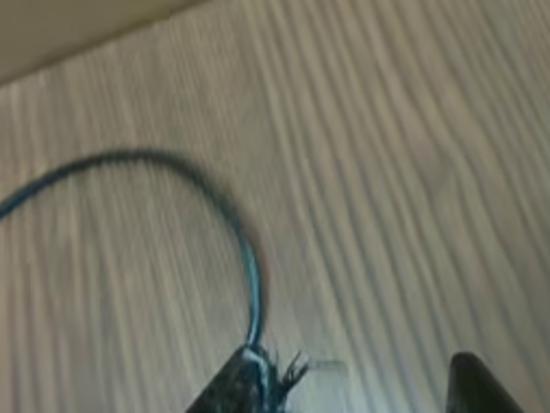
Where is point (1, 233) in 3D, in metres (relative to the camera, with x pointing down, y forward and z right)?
(0.011, 0.346, -0.124)

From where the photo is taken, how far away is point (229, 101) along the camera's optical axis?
32.1 cm

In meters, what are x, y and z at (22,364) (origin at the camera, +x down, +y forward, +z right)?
(0.067, 0.331, -0.107)

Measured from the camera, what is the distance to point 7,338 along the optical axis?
336 millimetres

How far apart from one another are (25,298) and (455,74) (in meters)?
0.21

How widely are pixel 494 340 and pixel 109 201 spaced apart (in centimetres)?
17.8

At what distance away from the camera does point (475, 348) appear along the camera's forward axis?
0.27 m

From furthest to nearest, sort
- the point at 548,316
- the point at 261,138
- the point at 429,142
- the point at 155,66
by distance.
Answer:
1. the point at 155,66
2. the point at 261,138
3. the point at 429,142
4. the point at 548,316

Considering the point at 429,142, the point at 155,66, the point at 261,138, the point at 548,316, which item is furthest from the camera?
the point at 155,66

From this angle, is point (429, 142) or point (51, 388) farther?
point (51, 388)

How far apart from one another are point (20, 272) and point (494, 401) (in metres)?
0.29

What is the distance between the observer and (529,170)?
274 mm

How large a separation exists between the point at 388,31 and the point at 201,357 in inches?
6.27

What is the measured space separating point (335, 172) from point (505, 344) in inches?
3.82

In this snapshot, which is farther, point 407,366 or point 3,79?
point 3,79

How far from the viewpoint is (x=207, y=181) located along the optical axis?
31.8 centimetres

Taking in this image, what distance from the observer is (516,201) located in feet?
0.90

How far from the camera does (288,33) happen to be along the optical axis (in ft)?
1.04

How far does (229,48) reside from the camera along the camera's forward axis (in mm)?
325

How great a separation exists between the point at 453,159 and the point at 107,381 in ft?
0.56

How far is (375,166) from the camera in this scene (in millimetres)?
295

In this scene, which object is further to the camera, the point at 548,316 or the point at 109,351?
the point at 109,351

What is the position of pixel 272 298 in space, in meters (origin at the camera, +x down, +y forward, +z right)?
(0.037, 0.300, 0.000)
